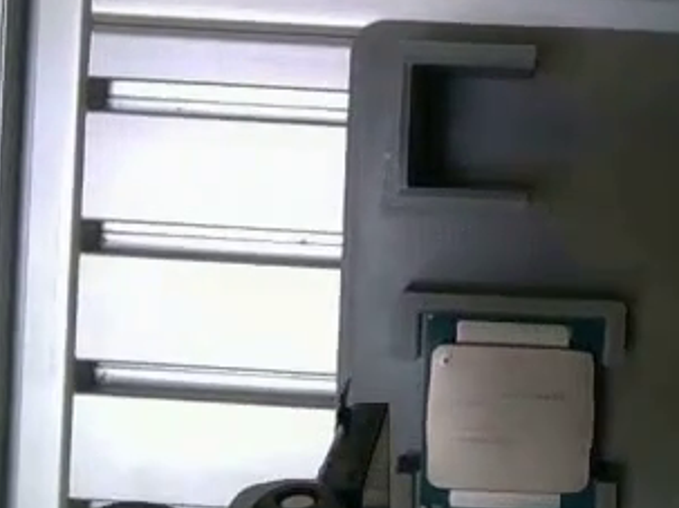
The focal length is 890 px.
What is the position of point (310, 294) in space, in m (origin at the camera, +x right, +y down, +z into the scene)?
(-0.007, 0.011, 0.252)

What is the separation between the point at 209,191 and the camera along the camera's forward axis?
0.25 meters

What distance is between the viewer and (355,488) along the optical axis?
114 mm

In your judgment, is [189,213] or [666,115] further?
[189,213]

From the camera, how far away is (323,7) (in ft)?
0.79

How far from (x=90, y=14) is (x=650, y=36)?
0.15 m

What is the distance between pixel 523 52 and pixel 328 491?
4.54 inches

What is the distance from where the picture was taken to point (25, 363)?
0.27 meters

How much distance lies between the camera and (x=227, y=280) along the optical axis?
255mm

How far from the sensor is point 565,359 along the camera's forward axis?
223 mm

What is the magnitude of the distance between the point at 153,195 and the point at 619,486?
0.15 meters

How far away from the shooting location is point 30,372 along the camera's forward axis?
267 mm

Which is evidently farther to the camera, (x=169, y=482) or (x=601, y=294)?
(x=169, y=482)

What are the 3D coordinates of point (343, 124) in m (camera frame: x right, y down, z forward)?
(0.002, -0.036, 0.245)

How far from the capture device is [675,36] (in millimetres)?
222

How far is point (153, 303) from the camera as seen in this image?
0.26 metres

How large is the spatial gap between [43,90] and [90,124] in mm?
16

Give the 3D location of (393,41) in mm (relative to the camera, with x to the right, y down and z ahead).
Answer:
(14, -57, 234)

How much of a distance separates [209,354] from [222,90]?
74 mm

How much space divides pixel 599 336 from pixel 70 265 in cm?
14.7
